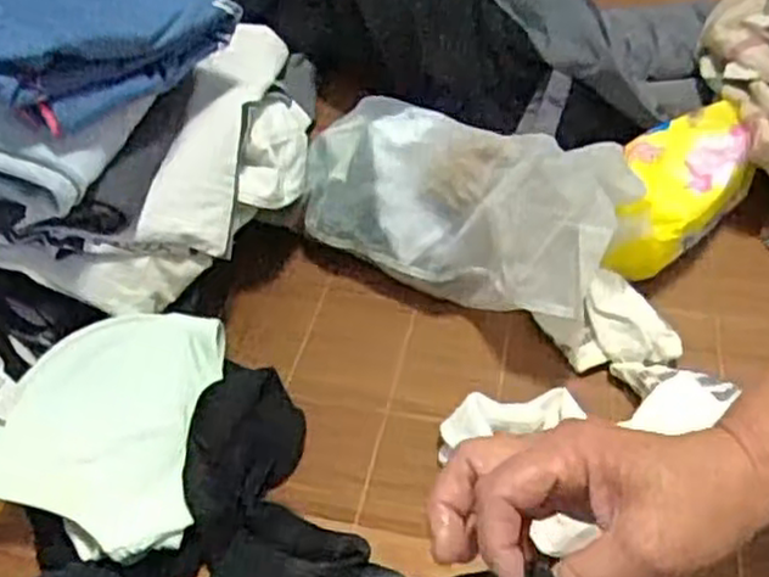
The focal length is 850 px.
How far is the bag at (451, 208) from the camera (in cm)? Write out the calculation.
Opposite edges: (306, 174), (613, 236)
Real span ≈ 24.8 cm
Span in pixels = √((613 − 306)² + (236 − 174)²) = 313 px
Distance from the camera = focal length × real span ÷ span in pixels = 850 × 24.8 ÷ 313 = 67.3 cm
